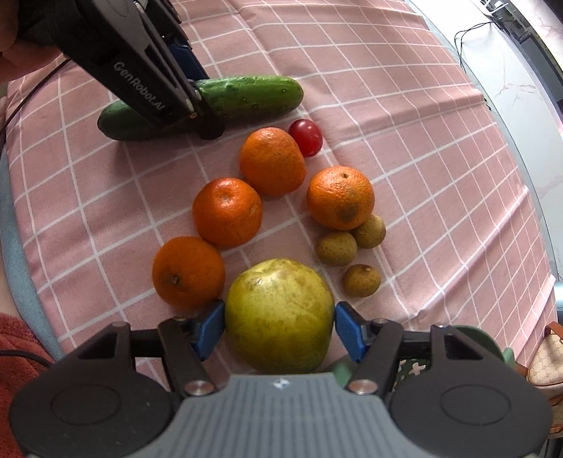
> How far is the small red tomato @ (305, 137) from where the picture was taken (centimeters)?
19.1 cm.
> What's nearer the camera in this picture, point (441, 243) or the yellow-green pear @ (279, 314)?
The yellow-green pear @ (279, 314).
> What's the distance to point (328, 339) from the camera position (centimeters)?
12.0 cm.
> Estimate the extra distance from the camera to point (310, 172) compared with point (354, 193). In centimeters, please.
3.9 cm.
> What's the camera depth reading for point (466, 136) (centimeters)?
28.1 cm.
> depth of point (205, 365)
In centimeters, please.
15.9 cm.
